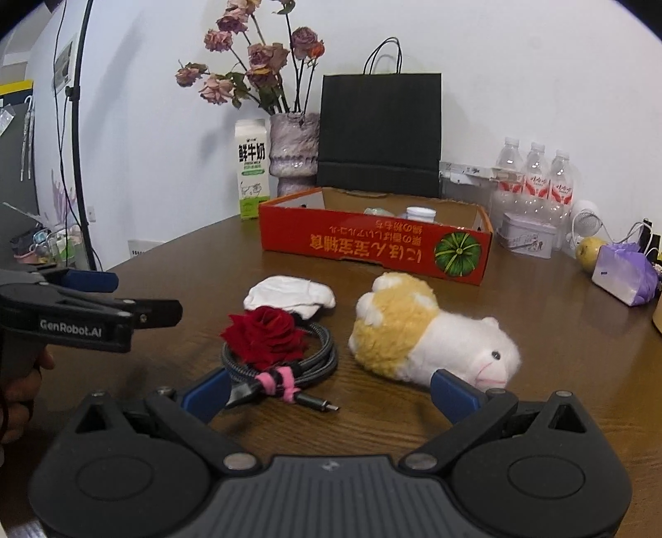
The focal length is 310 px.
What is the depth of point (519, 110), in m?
0.486
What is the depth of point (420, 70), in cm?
53.1
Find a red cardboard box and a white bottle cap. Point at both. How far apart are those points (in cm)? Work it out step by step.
Red cardboard box: pixel (325, 223), depth ~ 40.4 cm
White bottle cap: pixel (414, 213), depth ~ 39.4 cm
Difference in the image plane ~ 12.1 cm
Depth difference = 40.4 - 39.4 = 1.0 cm
Distance = sqrt(difference in the image plane**2 + depth difference**2) = sqrt(12.1**2 + 1.0**2) = 12.1 cm
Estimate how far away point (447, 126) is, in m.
0.571
